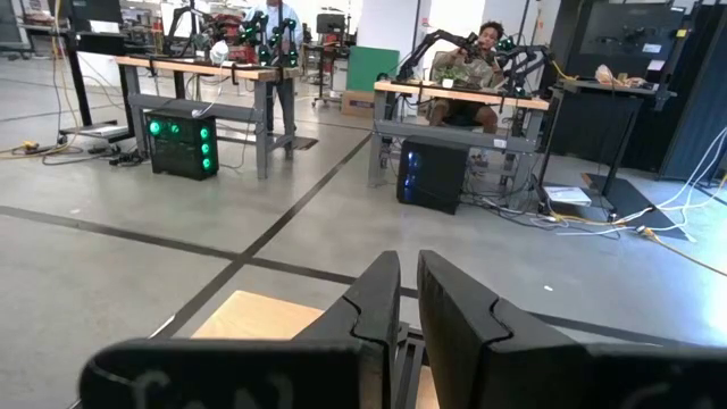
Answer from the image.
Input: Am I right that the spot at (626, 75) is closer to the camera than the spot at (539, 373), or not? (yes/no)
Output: no
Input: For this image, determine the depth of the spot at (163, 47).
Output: 2.38 m
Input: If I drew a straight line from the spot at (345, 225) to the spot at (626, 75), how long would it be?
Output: 1.50 m
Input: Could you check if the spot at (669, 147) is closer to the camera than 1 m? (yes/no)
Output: no
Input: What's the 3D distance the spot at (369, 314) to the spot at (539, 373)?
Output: 0.03 m
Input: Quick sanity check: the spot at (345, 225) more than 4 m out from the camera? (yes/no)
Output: no
